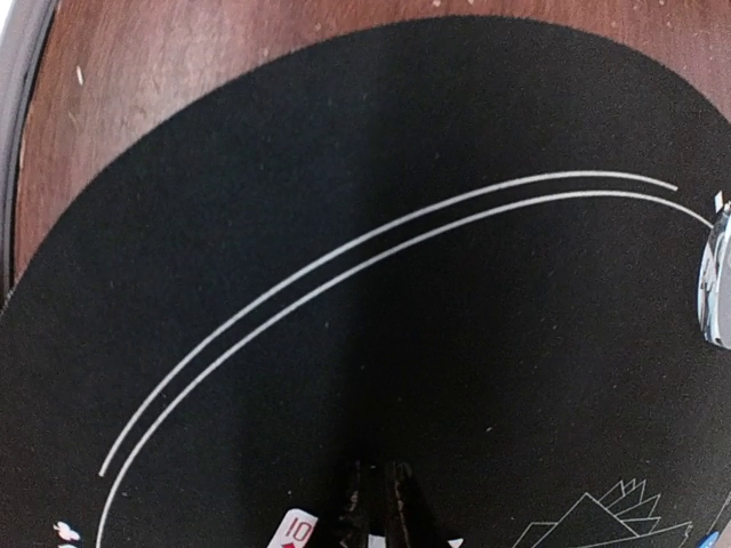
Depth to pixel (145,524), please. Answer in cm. 8.3
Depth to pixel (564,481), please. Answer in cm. 11.2
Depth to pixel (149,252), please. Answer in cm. 7.5
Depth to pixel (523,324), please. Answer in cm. 9.6
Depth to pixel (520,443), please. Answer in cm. 10.3
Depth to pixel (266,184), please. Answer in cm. 7.8
